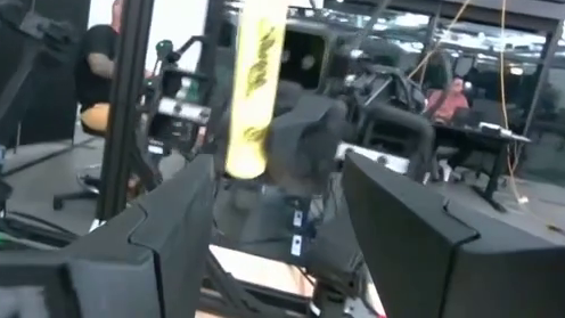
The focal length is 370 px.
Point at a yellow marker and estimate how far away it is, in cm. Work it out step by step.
Location: (254, 79)
Edges: (237, 40), (283, 45)
Size in the image = √((283 - 237)² + (45 - 40)²) = 46 px
True size ≈ 1.9 cm
Distance from the camera = focal length × true size / size in the image = 370 × 1.9 / 46 = 15.3 cm
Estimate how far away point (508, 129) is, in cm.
411.8
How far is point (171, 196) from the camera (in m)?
0.077
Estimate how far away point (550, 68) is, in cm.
420.2
